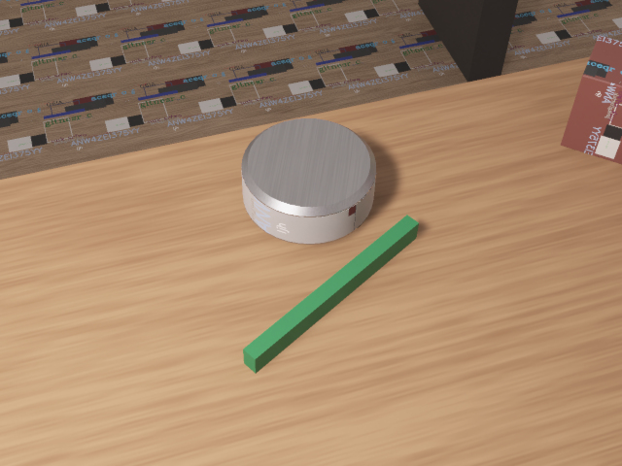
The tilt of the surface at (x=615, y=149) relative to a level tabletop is 90°.
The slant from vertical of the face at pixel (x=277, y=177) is 90°.
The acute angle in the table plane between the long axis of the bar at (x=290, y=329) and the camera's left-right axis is 46°.
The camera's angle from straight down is 40°.
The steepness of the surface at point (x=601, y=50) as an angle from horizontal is 0°.
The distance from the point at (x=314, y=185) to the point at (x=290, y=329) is 10 cm.
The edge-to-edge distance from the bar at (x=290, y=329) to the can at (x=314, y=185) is 2 cm.
